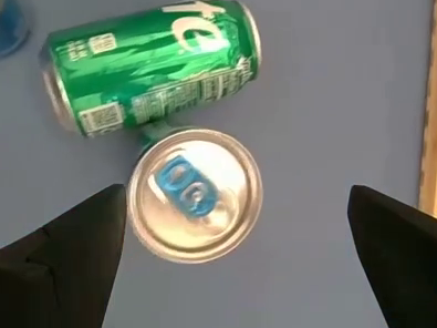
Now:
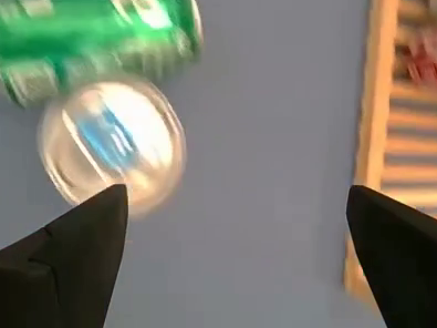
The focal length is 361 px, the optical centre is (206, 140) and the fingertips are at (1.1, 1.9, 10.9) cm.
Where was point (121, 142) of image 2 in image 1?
[200, 191]
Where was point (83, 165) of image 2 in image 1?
[166, 217]
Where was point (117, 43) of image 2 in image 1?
[179, 74]
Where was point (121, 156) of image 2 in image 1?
[201, 205]
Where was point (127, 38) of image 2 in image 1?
[189, 68]
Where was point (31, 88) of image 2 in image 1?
[99, 122]
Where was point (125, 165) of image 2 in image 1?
[205, 213]
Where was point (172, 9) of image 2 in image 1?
[232, 36]
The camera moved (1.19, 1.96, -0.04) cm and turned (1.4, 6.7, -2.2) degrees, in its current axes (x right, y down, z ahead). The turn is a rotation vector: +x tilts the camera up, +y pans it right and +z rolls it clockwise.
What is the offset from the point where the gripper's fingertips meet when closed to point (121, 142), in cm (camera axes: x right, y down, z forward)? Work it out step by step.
Match in image 1: (200, 191)
Lens distortion: small
Corrected for the turn = (200, 191) rotated by (-1.4, -6.7, 2.2) degrees = (155, 199)
Shift in y = 199 − 142 = 57 px
Pixels from centre = 199 − 140 = 59 px
Depth = (focal length × move down − pixels from centre × move ahead) ÷ shift = (361 × 1.96 − 59 × (-0.04)) ÷ 57 = (707.56 − (-2.36)) ÷ 57 = 709.92 ÷ 57 = 12.5 cm
Right of the camera = (x − centre x) × depth ÷ focal length = (121 − 206) × 12.5 ÷ 361 = -2.9 cm
Down from the camera = (y − centre y) × depth ÷ focal length = (142 − 140) × 12.5 ÷ 361 = 0.1 cm
From the fingertips = (right, down, depth) − fingertips = (-2.9, 0.1, 12.5) − (1.1, 1.9, 10.9) = (-4.0, -1.8, 1.6) cm
Would the fingertips close on that exact spot? no
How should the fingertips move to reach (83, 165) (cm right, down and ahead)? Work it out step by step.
Match in image 1: (166, 217)
Lens distortion: small
Corrected for the turn = (166, 217) rotated by (-1.4, -6.7, 2.2) degrees = (119, 226)
Shift in y = 226 − 165 = 61 px
Pixels from centre = 226 − 140 = 86 px
Depth = (focal length × move down − pixels from centre × move ahead) ÷ shift = (361 × 1.96 − 86 × (-0.04)) ÷ 61 = (707.56 − (-3.44)) ÷ 61 = 711 ÷ 61 = 11.7 cm
Right of the camera = (x − centre x) × depth ÷ focal length = (83 − 206) × 11.7 ÷ 361 = -4.0 cm
Down from the camera = (y − centre y) × depth ÷ focal length = (165 − 140) × 11.7 ÷ 361 = 0.8 cm
From the fingertips = (right, down, depth) − fingertips = (-4.0, 0.8, 11.7) − (1.1, 1.9, 10.9) = (-5.1, -1.1, 0.8) cm
Would the fingertips close on that exact spot? no
